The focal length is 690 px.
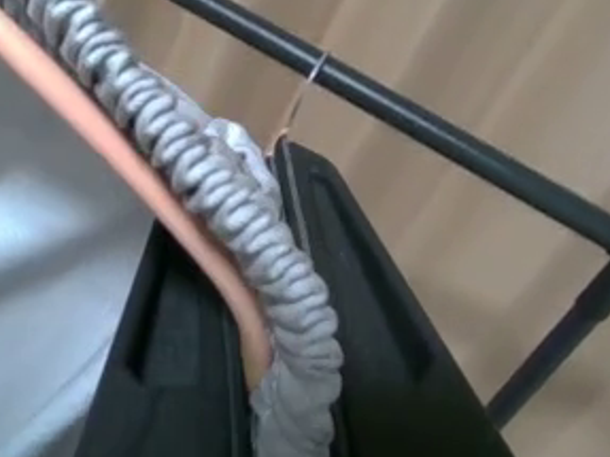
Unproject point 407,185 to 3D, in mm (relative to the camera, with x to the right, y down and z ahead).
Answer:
(108, -47, 789)

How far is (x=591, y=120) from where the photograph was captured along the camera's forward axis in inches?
28.29

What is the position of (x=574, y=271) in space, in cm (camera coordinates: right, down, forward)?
(28.4, 4.5, 79.7)

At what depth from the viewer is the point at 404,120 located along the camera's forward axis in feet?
1.57

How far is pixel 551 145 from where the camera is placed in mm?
739

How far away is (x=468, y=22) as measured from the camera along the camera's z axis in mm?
701

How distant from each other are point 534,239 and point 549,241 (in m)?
0.01

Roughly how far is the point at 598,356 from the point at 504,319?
11.2 centimetres

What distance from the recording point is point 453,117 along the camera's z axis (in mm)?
745

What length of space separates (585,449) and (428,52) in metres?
0.52

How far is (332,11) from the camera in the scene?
0.72m

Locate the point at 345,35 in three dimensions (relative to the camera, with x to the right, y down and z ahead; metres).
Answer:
(0.040, -0.202, 0.732)

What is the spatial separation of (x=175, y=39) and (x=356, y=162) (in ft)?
0.81

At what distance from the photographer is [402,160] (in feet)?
2.56

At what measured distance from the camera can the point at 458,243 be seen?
2.649 feet

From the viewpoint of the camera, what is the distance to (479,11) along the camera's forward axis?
0.69m

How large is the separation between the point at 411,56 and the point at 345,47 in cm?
6.8
